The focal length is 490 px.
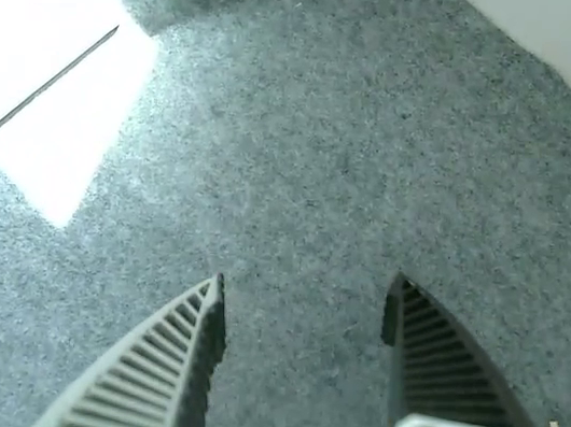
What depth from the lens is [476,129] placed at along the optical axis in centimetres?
36.8

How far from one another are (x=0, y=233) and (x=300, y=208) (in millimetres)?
181

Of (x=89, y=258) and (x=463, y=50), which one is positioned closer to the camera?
(x=89, y=258)

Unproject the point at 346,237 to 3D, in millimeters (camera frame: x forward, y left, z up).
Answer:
(321, -40, -16)

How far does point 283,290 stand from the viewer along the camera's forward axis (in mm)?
301

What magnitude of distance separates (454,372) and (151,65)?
11.58 inches

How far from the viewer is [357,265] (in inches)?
12.46

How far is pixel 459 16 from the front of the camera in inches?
15.71

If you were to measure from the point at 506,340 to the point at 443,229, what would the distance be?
8.1 cm

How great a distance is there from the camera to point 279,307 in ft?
0.977

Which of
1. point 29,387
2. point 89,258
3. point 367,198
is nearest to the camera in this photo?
point 29,387

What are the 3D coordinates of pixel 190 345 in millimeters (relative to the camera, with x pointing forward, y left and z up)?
(101, 20, -28)

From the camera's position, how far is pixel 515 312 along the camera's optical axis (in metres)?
0.332

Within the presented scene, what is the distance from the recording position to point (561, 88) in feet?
1.306

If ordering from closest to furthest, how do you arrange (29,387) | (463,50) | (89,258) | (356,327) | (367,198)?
(29,387), (89,258), (356,327), (367,198), (463,50)

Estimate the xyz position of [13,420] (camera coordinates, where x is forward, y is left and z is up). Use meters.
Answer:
(0.251, 0.143, -0.109)

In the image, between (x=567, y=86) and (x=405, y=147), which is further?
(x=567, y=86)

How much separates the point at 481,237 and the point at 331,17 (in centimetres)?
19.5

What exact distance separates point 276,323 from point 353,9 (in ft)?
0.810

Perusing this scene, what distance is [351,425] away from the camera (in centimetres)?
28.7

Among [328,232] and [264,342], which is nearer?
[264,342]

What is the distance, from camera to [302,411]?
0.283 metres

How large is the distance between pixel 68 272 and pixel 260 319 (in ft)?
0.379
